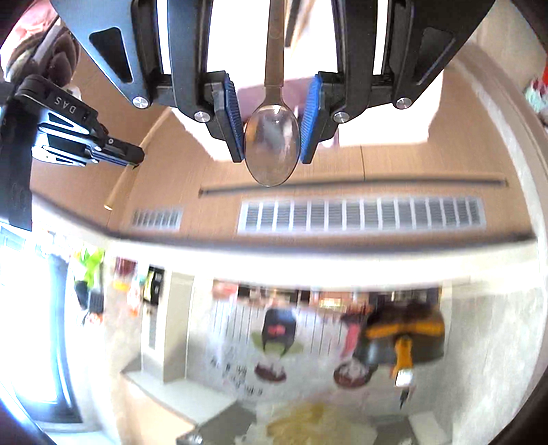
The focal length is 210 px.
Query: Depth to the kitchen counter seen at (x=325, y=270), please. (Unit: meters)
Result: 0.370
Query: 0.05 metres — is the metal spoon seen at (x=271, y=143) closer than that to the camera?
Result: No
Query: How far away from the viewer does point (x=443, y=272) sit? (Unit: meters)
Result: 0.283
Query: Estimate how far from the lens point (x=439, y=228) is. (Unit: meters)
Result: 0.333
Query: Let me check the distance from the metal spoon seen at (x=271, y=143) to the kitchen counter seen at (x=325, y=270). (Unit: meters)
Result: 0.307
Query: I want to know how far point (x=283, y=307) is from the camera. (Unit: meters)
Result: 0.931
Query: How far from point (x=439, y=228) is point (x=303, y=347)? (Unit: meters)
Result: 0.793
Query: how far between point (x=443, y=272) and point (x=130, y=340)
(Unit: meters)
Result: 1.362
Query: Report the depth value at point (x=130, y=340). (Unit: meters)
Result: 0.810
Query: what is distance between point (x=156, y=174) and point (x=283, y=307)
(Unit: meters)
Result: 0.808
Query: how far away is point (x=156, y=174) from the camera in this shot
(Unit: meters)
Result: 0.709
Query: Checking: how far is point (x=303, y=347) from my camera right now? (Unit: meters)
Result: 0.823
